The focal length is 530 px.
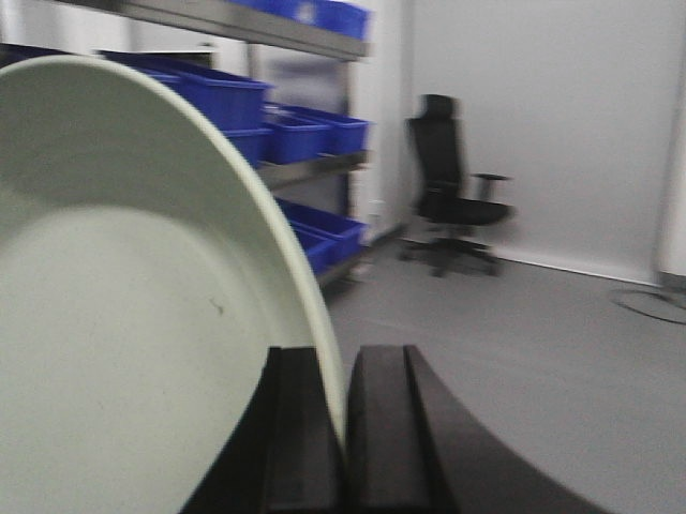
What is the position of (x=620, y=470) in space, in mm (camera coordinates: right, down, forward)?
(790, 659, 1520)

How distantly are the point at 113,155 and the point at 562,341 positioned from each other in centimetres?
240.6

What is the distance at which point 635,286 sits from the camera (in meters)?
2.892

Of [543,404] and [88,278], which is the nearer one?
[88,278]

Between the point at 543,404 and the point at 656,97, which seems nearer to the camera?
the point at 543,404

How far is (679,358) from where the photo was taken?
210.7 cm

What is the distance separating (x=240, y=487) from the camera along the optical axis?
71 millimetres

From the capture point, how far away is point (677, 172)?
2699 millimetres

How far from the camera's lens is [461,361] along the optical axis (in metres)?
2.074

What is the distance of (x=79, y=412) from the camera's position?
0.165m

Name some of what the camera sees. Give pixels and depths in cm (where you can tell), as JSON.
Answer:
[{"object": "black office chair", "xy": [449, 203]}, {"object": "plate", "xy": [118, 321], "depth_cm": 16.0}]

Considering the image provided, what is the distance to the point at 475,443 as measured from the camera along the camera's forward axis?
0.077 m

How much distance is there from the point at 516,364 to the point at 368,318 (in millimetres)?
664

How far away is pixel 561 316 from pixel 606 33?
1.508 m

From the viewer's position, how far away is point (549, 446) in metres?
1.603

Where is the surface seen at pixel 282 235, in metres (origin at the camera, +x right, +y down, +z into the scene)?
(-0.013, -0.001, 0.112)

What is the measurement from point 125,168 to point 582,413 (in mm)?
1939
